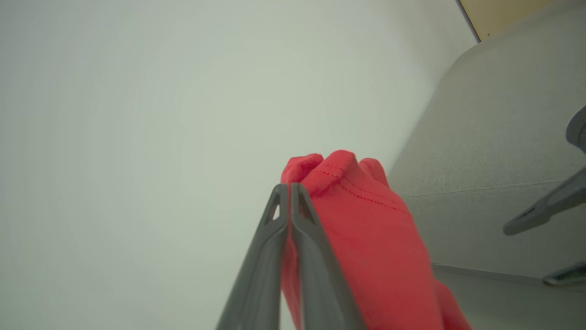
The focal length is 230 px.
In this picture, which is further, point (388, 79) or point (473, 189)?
point (388, 79)

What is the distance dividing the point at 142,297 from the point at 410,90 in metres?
0.982

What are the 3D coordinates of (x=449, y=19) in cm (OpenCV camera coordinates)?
(81.8, -72.4, 112.0)

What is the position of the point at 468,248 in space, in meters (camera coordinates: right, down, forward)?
(0.380, 0.195, 0.468)

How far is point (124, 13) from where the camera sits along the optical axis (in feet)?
1.279

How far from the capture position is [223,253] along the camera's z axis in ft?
1.408

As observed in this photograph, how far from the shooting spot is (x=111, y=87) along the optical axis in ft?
1.223

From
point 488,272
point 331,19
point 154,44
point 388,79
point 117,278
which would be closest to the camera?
point 117,278

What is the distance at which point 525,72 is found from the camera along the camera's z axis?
1.762 ft

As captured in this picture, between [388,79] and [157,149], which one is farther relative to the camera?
[388,79]

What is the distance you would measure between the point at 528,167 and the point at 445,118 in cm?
31.5

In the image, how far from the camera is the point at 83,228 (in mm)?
331

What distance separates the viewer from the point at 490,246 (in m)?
0.429

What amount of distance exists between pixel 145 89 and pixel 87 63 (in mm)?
93

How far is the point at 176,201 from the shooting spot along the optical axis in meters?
0.405

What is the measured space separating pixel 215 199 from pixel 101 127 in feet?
0.741

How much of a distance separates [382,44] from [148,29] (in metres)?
0.730

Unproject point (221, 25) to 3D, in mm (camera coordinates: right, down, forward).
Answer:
(-157, -294, 489)

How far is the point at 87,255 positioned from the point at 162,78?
322 mm

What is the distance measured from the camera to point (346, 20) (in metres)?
0.720

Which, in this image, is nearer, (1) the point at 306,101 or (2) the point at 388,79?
(1) the point at 306,101

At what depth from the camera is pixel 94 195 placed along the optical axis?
0.344m

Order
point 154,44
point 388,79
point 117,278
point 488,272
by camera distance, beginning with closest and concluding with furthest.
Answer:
1. point 117,278
2. point 154,44
3. point 488,272
4. point 388,79
